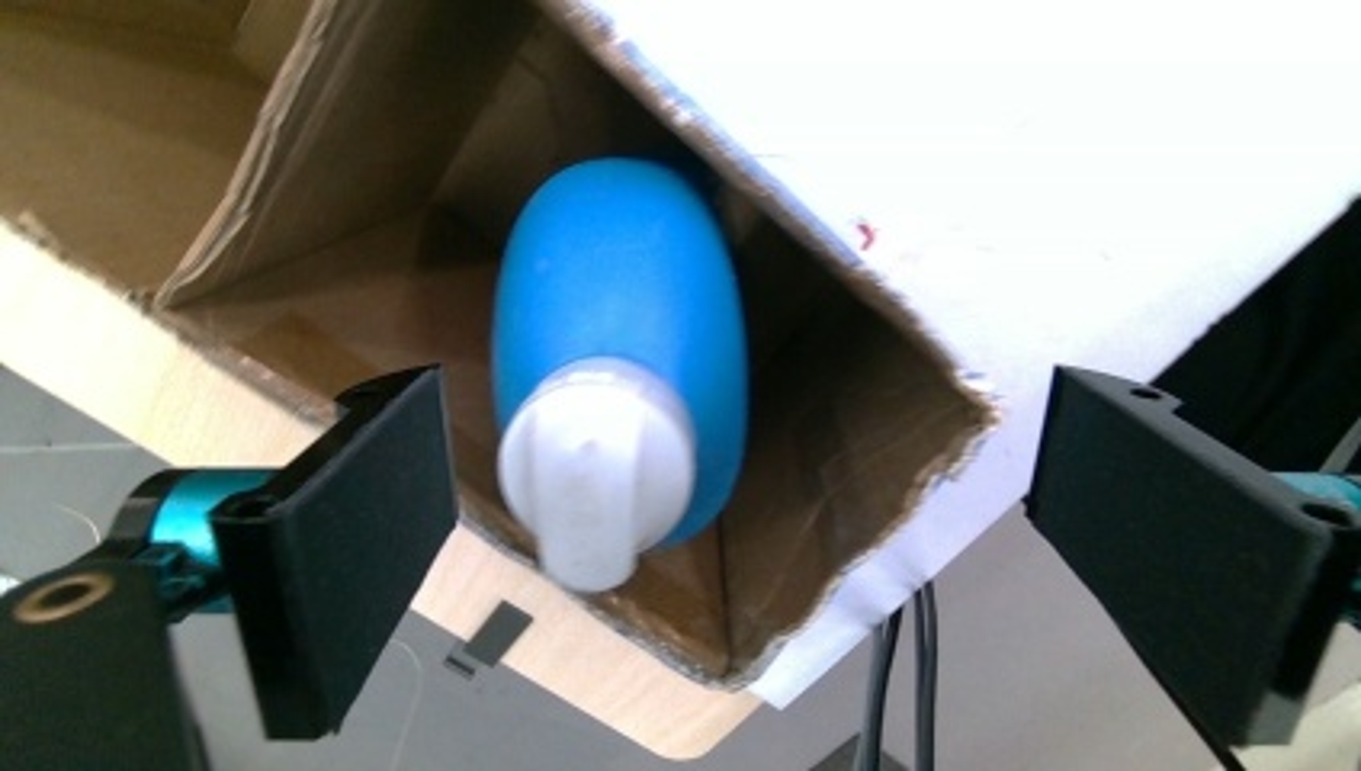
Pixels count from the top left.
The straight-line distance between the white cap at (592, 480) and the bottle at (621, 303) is 37 millimetres.
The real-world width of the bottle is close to 52 millimetres.
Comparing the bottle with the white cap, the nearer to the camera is the white cap.
